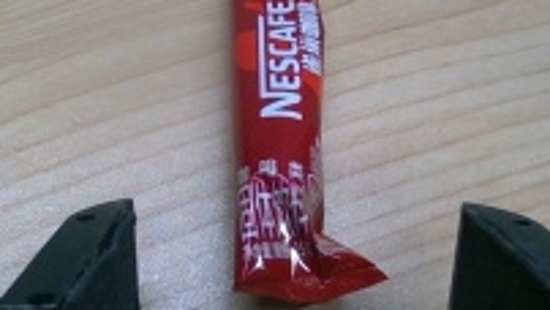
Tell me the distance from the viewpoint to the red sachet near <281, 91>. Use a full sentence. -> Measured from the camera, the red sachet near <281, 91> is 12.1 cm away.
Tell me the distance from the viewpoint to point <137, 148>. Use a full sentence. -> Measured from the camera, point <137, 148> is 12.9 cm away.
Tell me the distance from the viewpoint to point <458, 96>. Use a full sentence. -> Measured from the camera, point <458, 96> is 15.2 cm away.
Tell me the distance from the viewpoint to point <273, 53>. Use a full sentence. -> Measured from the camera, point <273, 53> is 12.8 cm away.
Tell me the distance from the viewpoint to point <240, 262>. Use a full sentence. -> Measured from the camera, point <240, 262> is 10.5 cm away.
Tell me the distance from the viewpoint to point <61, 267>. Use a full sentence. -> Measured from the camera, point <61, 267> is 6.9 cm away.
